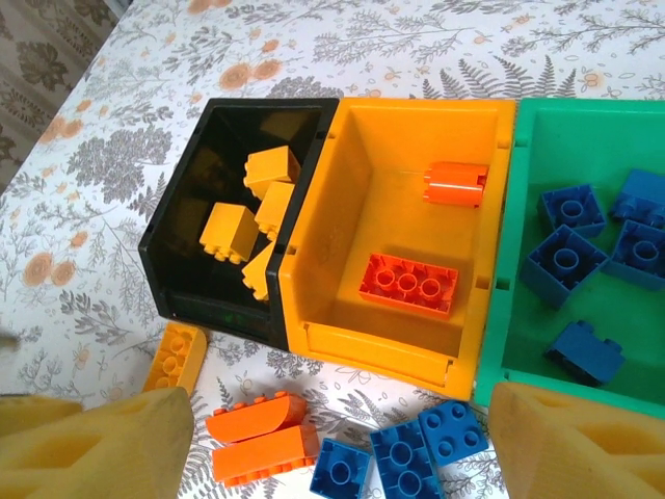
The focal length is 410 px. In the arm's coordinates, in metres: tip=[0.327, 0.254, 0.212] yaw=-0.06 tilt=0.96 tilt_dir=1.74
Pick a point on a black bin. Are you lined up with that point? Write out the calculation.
Black bin: at (209, 308)
Spot straight below the gripper: (429, 437)
Error right in the image ≈ -0.147 m
Error up in the image ≈ 0.089 m
Image right, in the arm's axes = (cos(yaw), sin(yaw)) = (cos(-0.06), sin(-0.06)) = (0.998, -0.060)
Image up, in the arm's axes = (-sin(yaw), cos(yaw)) = (0.060, 0.998)
Move = error right × image right + error up × image up = -0.147 × (0.998, -0.060) + 0.089 × (0.060, 0.998) = (-0.141, 0.098) m
New position = tip + move = (0.327, 0.254) + (-0.141, 0.098) = (0.186, 0.352) m
Length of the move = √((-0.141)² + 0.098²) = 0.172 m
Lined up (within 0.02 m)? 0.172 ≥ 0.02, so no
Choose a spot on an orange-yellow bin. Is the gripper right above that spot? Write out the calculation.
Orange-yellow bin: at (376, 360)
Spot straight below the gripper: (429, 437)
Error right in the image ≈ -0.026 m
Error up in the image ≈ 0.044 m
Image right, in the arm's axes = (cos(yaw), sin(yaw)) = (cos(-0.06), sin(-0.06)) = (0.998, -0.060)
Image up, in the arm's axes = (-sin(yaw), cos(yaw)) = (0.060, 0.998)
Move = error right × image right + error up × image up = -0.026 × (0.998, -0.060) + 0.044 × (0.060, 0.998) = (-0.023, 0.045) m
New position = tip + move = (0.327, 0.254) + (-0.023, 0.045) = (0.304, 0.299) m
Length of the move = √((-0.023)² + 0.045²) = 0.051 m
Lined up (within 0.02 m)? 0.051 ≥ 0.02, so no
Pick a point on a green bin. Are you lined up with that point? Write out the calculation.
Green bin: at (582, 110)
Spot straight below the gripper: (429, 437)
Error right in the image ≈ 0.114 m
Error up in the image ≈ 0.165 m
Image right, in the arm's axes = (cos(yaw), sin(yaw)) = (cos(-0.06), sin(-0.06)) = (0.998, -0.060)
Image up, in the arm's axes = (-sin(yaw), cos(yaw)) = (0.060, 0.998)
Move = error right × image right + error up × image up = 0.114 × (0.998, -0.060) + 0.165 × (0.060, 0.998) = (0.124, 0.158) m
New position = tip + move = (0.327, 0.254) + (0.124, 0.158) = (0.451, 0.412) m
Length of the move = √(0.124² + 0.158²) = 0.201 m
Lined up (within 0.02 m)? 0.201 ≥ 0.02, so no
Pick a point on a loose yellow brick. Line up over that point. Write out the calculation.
Loose yellow brick: at (175, 359)
Spot straight below the gripper: (429, 437)
Error right in the image ≈ -0.190 m
Error up in the image ≈ 0.061 m
Image right, in the arm's axes = (cos(yaw), sin(yaw)) = (cos(-0.06), sin(-0.06)) = (0.998, -0.060)
Image up, in the arm's axes = (-sin(yaw), cos(yaw)) = (0.060, 0.998)
Move = error right × image right + error up × image up = -0.190 × (0.998, -0.060) + 0.061 × (0.060, 0.998) = (-0.186, 0.072) m
New position = tip + move = (0.327, 0.254) + (-0.186, 0.072) = (0.141, 0.326) m
Length of the move = √((-0.186)² + 0.072²) = 0.199 m
Already lined up (within 0.02 m)? 0.199 ≥ 0.02, so no
